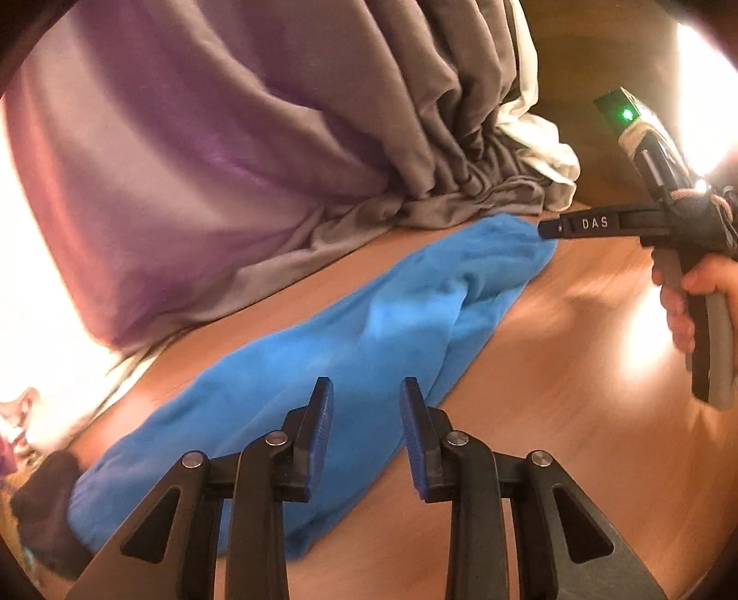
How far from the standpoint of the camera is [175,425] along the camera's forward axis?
20.4 cm

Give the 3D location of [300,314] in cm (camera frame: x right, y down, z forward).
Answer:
(-7.5, 0.2, 31.7)

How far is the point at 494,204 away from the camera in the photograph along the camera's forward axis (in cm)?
37.5

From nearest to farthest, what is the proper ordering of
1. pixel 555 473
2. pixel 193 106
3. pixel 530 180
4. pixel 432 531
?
pixel 555 473 < pixel 432 531 < pixel 193 106 < pixel 530 180

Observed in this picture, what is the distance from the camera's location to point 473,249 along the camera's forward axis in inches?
12.03

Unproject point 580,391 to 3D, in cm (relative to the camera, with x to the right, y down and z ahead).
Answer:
(16.1, 5.9, 16.2)

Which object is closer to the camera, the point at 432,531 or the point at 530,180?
the point at 432,531

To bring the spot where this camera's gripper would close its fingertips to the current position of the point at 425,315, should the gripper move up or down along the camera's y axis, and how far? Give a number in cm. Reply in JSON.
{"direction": "up", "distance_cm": 3.3}

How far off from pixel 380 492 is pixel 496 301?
19.2 cm

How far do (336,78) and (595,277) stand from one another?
355 mm

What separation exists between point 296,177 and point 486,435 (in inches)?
14.01

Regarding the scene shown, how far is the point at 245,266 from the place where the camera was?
36.5 cm

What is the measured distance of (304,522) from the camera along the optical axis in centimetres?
13.9

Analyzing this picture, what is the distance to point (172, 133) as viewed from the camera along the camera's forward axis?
0.222 m

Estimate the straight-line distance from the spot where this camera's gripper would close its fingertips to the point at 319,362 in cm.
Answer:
10.4

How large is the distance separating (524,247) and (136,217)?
0.432 m

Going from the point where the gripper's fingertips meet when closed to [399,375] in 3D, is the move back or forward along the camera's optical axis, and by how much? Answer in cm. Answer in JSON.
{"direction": "forward", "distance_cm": 6.4}

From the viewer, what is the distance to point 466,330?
0.229 metres

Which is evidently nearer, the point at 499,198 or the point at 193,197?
the point at 193,197

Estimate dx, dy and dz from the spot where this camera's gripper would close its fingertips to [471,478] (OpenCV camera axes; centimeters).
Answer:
(2.7, 0.7, -7.1)

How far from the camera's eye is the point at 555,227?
18.8 centimetres

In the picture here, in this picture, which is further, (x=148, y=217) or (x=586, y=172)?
(x=586, y=172)

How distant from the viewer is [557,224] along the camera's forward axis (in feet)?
0.603

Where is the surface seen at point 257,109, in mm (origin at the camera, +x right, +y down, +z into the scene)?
(-112, -210, 222)

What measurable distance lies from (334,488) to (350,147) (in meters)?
0.345

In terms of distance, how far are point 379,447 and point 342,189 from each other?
0.326m

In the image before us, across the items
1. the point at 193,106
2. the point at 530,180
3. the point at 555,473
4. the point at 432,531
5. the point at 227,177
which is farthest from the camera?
the point at 530,180
